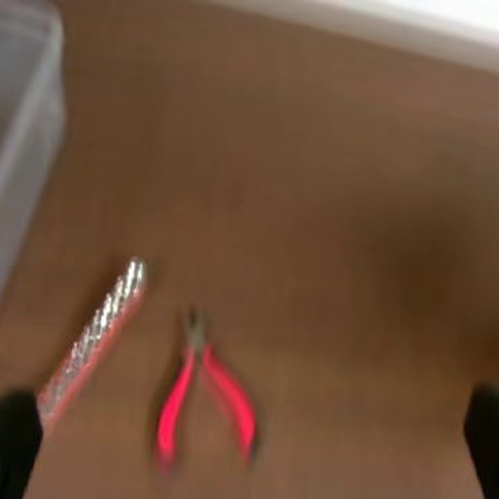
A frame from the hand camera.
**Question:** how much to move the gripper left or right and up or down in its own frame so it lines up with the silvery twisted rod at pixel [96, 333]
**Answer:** 11.6 cm left; 12.5 cm down

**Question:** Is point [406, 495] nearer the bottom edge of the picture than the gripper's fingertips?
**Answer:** yes

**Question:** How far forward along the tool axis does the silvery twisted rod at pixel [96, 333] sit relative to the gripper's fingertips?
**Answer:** approx. 19.5 cm

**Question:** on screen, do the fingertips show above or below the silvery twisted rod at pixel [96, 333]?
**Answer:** below

